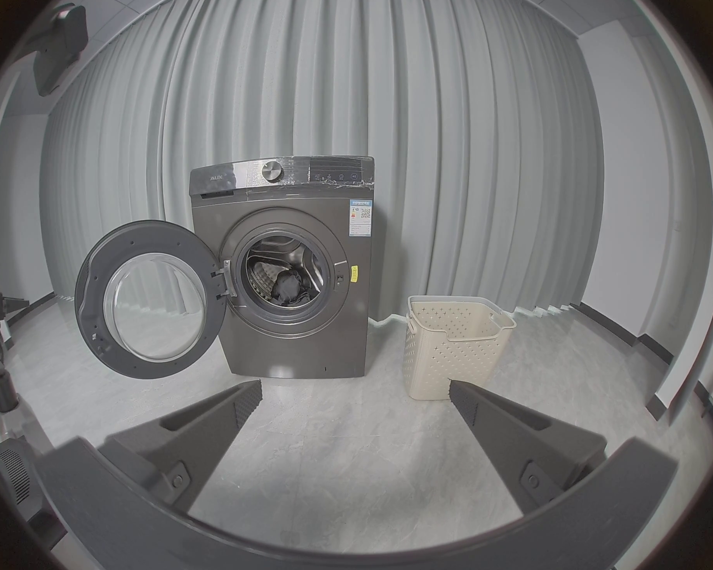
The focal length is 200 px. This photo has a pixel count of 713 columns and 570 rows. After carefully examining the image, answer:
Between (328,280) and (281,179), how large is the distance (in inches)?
13.62

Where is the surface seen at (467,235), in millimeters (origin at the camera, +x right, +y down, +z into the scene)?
(688, -303, 1134)

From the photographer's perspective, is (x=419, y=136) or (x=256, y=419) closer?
(x=256, y=419)

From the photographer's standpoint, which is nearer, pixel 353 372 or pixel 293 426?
pixel 293 426

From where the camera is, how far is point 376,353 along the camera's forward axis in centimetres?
100.9

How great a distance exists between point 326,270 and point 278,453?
0.623m

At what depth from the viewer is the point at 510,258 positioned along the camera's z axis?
1.181 meters

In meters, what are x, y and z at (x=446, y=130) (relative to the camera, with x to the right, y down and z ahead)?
(0.507, -0.859, 0.894)

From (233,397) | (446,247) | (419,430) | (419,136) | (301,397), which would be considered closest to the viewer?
(233,397)

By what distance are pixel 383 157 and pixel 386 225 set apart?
1.198 ft

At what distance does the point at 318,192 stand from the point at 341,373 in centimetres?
69.5

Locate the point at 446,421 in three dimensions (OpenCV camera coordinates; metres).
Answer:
(0.332, 0.504, 0.622)

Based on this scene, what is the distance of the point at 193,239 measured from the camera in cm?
47.1

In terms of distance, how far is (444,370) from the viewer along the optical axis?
654 millimetres

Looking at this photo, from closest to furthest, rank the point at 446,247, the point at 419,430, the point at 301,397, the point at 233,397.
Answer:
the point at 233,397
the point at 419,430
the point at 301,397
the point at 446,247

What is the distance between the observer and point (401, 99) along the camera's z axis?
0.824 meters

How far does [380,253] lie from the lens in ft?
3.712

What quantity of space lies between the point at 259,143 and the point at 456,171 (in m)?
1.103

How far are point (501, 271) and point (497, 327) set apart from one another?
0.713 m

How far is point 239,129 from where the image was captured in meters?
0.817

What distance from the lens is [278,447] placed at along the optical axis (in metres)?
0.521

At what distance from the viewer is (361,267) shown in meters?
0.649

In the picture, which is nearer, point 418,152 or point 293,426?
point 293,426
